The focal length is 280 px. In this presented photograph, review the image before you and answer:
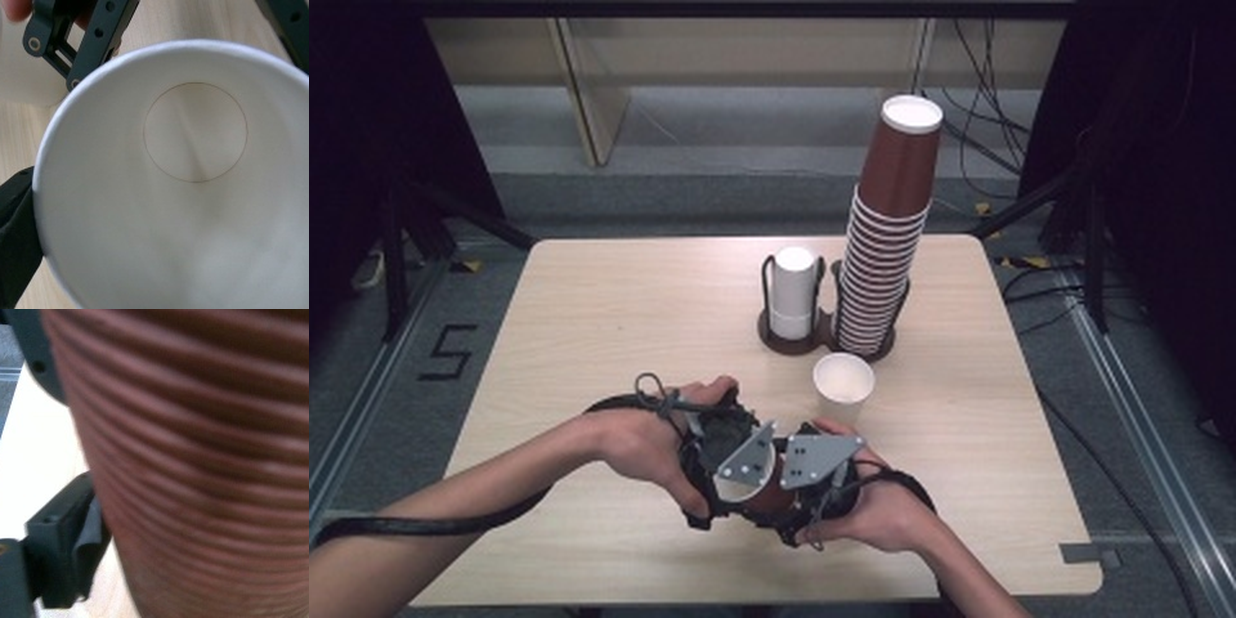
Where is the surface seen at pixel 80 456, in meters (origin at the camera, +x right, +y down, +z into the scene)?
(-0.048, -0.005, 0.195)

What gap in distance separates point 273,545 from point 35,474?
0.164 m

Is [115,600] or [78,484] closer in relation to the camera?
[78,484]

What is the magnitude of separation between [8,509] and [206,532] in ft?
0.486

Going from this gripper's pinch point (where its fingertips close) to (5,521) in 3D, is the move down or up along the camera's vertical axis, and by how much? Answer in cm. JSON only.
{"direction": "down", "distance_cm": 2.3}

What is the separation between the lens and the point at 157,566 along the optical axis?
6.1 cm

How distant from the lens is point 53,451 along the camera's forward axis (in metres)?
0.196

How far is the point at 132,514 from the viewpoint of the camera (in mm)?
57

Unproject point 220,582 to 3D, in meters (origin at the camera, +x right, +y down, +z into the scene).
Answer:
(0.014, 0.025, 0.056)

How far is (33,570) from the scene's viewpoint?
0.068 meters

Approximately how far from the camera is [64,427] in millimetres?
211

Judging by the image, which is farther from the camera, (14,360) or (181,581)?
(14,360)

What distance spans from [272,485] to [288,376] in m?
0.018

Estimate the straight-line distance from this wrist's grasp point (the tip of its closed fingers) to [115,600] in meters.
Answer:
0.077

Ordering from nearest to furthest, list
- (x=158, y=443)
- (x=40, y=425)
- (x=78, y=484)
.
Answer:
(x=158, y=443) < (x=78, y=484) < (x=40, y=425)

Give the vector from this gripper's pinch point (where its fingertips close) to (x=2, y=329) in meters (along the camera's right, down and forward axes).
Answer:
(-0.710, -0.621, 1.260)

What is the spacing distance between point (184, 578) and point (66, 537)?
0.028 meters

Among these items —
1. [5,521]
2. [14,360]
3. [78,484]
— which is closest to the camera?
[78,484]

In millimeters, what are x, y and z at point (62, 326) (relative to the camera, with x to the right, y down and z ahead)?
(-14, -21, 46)

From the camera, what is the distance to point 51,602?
0.234 ft

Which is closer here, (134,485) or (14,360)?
(134,485)

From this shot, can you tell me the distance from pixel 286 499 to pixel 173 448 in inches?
0.84

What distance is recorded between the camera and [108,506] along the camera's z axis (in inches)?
2.49

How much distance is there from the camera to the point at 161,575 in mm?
62

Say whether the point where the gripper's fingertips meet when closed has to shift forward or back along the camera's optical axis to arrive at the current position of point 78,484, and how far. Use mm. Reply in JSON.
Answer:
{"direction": "back", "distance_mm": 29}

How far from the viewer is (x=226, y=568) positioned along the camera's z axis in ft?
0.177
